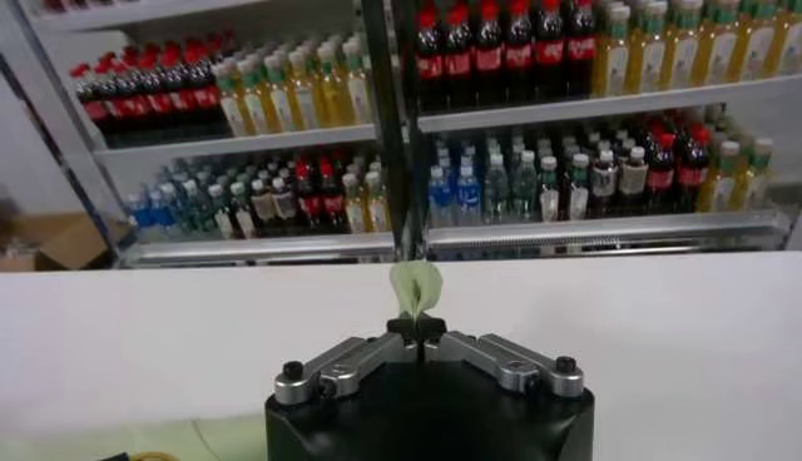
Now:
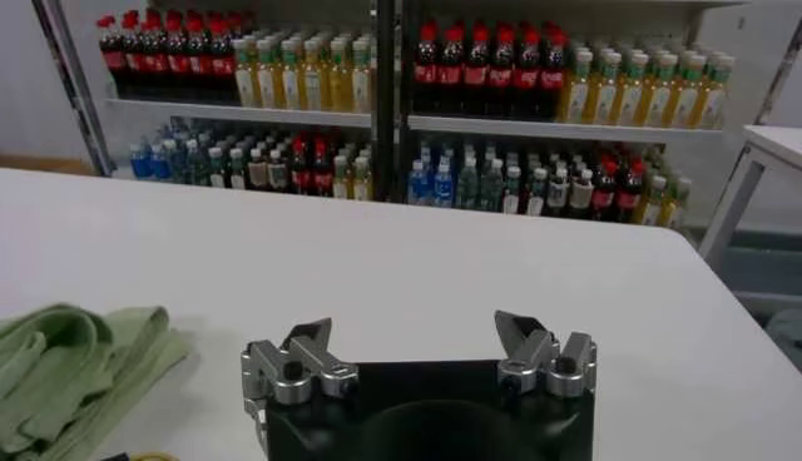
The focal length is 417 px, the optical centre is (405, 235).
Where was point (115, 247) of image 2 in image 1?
[36, 392]
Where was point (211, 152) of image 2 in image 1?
[211, 190]
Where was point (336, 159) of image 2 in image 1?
[345, 179]
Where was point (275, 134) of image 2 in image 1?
[277, 159]
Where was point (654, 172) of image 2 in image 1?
[722, 137]
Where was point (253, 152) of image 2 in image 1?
[255, 184]
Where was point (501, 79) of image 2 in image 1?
[521, 58]
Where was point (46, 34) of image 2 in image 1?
[19, 96]
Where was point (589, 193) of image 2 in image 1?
[643, 175]
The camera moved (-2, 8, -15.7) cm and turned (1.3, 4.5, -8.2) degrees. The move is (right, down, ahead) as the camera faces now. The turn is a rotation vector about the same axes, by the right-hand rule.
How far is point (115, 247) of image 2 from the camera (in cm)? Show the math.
In image 1: (36, 392)
Lens distortion: small
Without the rotation = (36, 392) rotated by (-1.3, -4.5, 8.2) degrees = (-52, 354)
Shift in x = -52 - 115 = -167 px
Pixels from centre = -52 - 405 = -457 px
Depth = (focal length * move right - pixels from centre * move ahead) / shift = (417 * (-2) - (-457) * (-15.7)) / (-167) = (-834 - 7174.9) / (-167) = -8008.9 / (-167) = 48.0 cm
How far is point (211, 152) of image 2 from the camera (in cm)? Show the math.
In image 1: (211, 190)
Lens distortion: small
Without the rotation = (211, 190) rotated by (-1.3, -4.5, 8.2) degrees = (179, 167)
Shift in x = 179 - 211 = -32 px
Pixels from centre = 179 - 405 = -226 px
Depth = (focal length * move right - pixels from centre * move ahead) / shift = (417 * (-2) - (-226) * (-15.7)) / (-32) = (-834 - 3548.2) / (-32) = -4382.2 / (-32) = 136.9 cm
